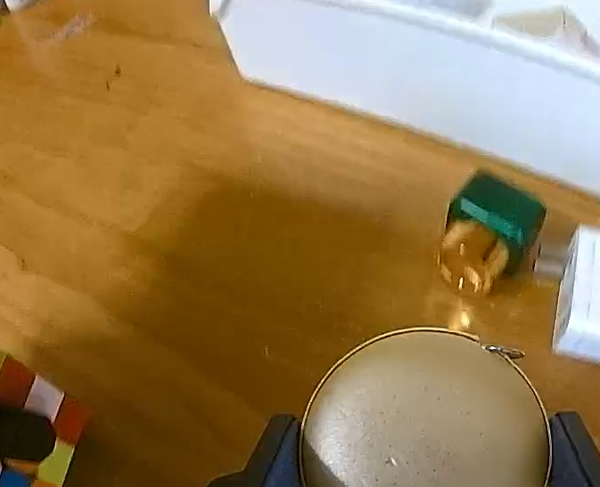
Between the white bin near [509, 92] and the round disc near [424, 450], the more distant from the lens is the white bin.
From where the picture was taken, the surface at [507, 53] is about 21.9 cm away.
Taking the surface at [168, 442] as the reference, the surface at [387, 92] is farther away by 5.9 cm.
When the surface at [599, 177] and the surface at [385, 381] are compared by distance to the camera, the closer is the surface at [385, 381].
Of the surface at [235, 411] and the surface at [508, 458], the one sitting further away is the surface at [235, 411].
